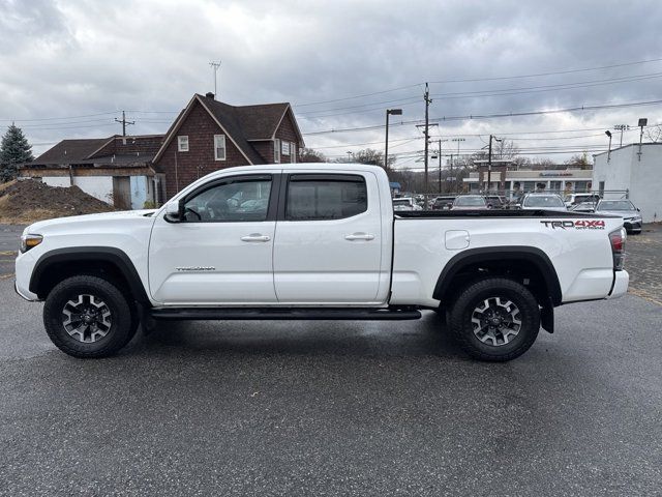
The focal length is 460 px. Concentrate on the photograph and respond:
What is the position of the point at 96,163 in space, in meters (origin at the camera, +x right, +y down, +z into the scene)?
(-17.59, -6.41, 34.78)

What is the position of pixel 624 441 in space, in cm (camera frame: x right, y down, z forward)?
(205, 135, 323)

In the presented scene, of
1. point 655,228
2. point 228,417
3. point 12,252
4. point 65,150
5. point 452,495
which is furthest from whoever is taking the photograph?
point 65,150

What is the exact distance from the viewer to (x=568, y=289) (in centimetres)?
454

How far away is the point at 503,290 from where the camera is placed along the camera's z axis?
4.58 metres

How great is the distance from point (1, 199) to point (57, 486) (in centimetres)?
3137

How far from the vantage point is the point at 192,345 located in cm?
526

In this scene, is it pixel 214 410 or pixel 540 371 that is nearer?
pixel 214 410

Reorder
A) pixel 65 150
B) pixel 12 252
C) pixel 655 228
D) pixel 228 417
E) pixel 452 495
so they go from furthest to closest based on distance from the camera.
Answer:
pixel 65 150 → pixel 655 228 → pixel 12 252 → pixel 228 417 → pixel 452 495

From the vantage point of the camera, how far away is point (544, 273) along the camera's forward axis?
4488mm

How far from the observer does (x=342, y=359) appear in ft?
15.8

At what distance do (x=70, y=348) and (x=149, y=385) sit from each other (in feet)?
3.88

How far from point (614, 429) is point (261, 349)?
333 cm

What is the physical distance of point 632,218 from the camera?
62.8ft

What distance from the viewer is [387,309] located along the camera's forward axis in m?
4.74

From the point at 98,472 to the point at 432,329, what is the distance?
4090 mm

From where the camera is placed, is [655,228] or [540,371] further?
[655,228]

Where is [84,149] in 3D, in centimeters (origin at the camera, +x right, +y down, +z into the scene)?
(-2203, -882, 4138)

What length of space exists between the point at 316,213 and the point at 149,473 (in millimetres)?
2651

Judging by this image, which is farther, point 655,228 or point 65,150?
point 65,150

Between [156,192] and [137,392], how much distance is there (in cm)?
2982

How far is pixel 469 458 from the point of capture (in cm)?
304

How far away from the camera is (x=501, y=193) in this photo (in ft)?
179
